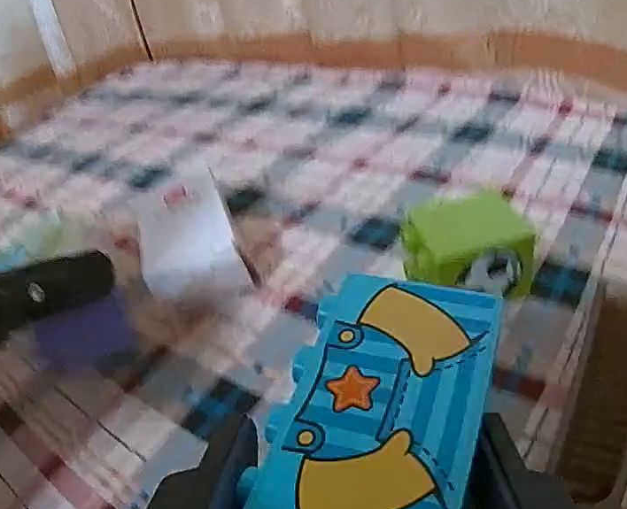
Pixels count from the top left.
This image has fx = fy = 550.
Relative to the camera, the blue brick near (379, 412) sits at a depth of 0.101 metres.
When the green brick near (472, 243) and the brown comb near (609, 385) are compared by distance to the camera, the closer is the brown comb.
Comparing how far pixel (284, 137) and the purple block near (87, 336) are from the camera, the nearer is the purple block near (87, 336).
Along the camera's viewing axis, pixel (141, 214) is 0.250 metres out.
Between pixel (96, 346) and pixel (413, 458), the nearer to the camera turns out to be pixel (413, 458).
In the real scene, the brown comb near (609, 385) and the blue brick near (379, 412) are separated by 0.087 metres, point to point.
